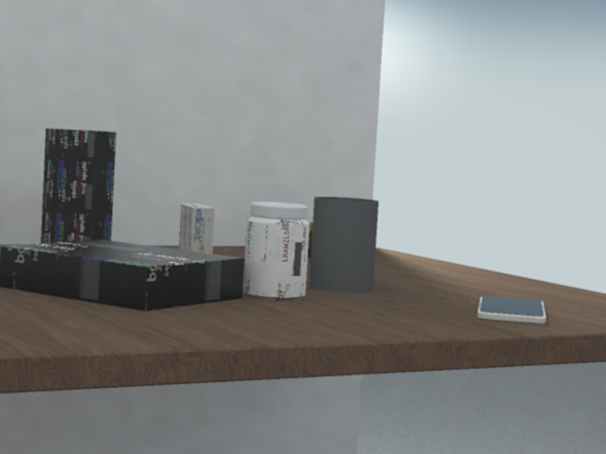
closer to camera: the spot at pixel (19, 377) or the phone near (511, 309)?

The spot at pixel (19, 377).

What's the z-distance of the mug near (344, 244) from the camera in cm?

155 centimetres.

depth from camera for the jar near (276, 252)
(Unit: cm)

143 centimetres.

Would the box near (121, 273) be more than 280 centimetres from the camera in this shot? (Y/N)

N.

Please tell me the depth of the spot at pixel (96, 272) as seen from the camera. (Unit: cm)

135 centimetres.

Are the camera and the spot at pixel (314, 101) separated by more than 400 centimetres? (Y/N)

N.

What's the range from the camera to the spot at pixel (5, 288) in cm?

142 centimetres.

